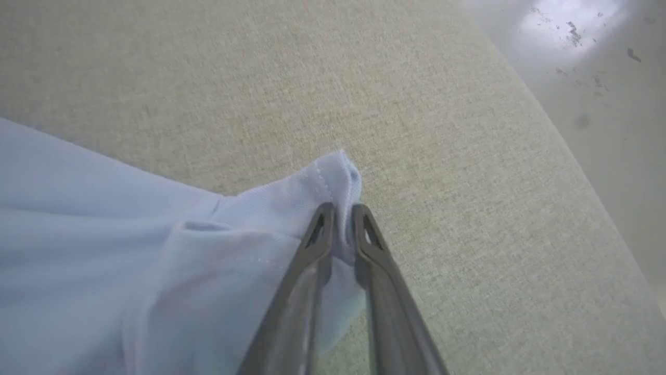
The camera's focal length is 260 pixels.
Operator: camera to the surface at column 477, row 179 distance pls
Robot: Looks like 0.143 m.
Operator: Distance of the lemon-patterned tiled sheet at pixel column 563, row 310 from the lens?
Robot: I can't answer that: there isn't a lemon-patterned tiled sheet in the photo.
Operator: Do you have the garment in sight?
Robot: yes
